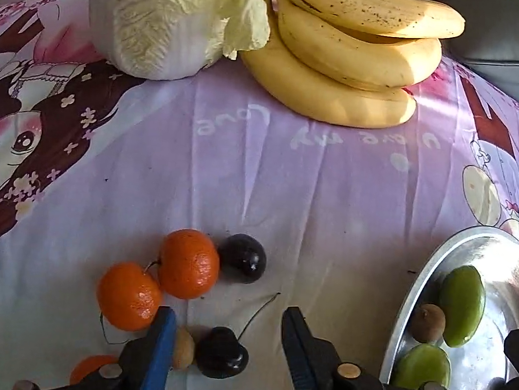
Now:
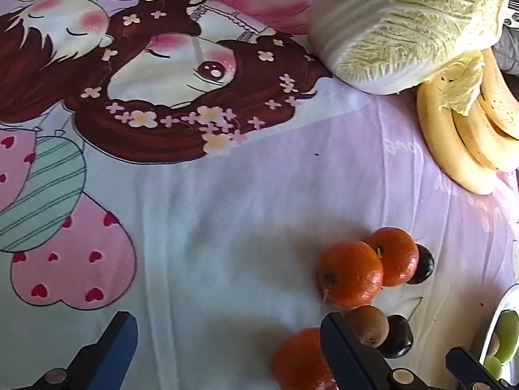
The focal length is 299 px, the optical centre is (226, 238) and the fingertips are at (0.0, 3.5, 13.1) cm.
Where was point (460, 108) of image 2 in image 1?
[247, 43]
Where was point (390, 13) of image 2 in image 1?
[115, 2]
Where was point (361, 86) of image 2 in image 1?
[166, 77]
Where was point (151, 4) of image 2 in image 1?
out of view
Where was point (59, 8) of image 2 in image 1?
out of view
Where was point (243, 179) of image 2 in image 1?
[40, 233]
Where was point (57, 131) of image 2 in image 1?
out of view
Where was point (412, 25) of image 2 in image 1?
out of view
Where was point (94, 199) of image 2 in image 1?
out of view
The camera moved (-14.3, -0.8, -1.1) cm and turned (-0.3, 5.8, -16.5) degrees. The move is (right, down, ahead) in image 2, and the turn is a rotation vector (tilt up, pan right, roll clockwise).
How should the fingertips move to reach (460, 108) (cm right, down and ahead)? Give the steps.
Same point in image 1: (247, 43)
Lens distortion: too large to triangulate
Estimated depth ~ 15.2 cm
Right of the camera ~ 17.0 cm
Down from the camera ~ -9.4 cm
Offset = (right, down, depth) - fingertips = (17.0, -9.4, 15.2) - (0.0, 3.5, 13.1) = (17.0, -12.9, 2.1) cm
Would the fingertips close on that exact spot? no
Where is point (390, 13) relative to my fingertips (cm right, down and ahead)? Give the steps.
Same point in image 1: (115, 2)
Lens distortion: too large to triangulate
Estimated depth ~ 13.2 cm
Right of the camera ~ 10.7 cm
Down from the camera ~ -14.8 cm
Offset = (right, down, depth) - fingertips = (10.7, -14.8, 13.2) - (0.0, 3.5, 13.1) = (10.7, -18.3, 0.1) cm
Would the fingertips close on that exact spot? no
